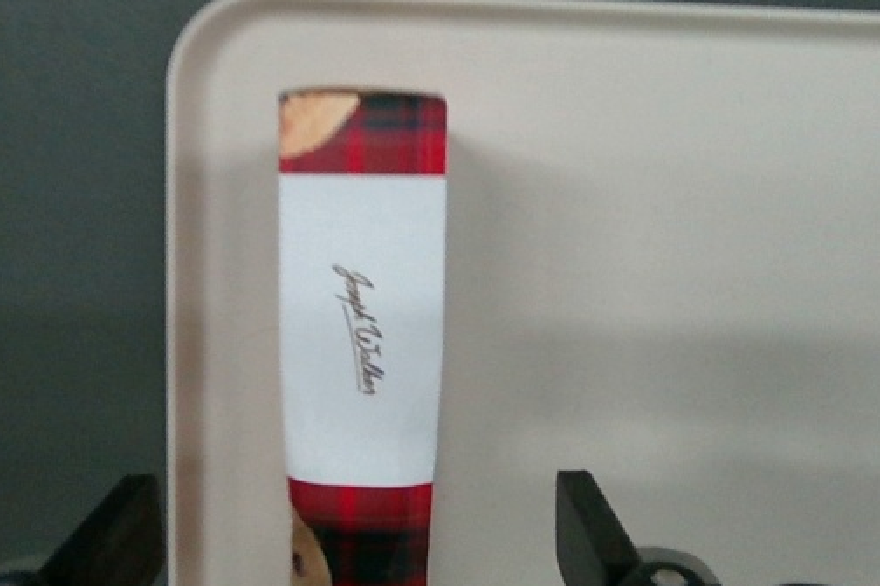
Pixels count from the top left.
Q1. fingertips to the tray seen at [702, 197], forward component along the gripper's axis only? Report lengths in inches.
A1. 3.0

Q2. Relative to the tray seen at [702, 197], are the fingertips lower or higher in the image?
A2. lower

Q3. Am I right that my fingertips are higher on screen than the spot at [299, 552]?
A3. yes

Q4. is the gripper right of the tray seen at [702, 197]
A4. no

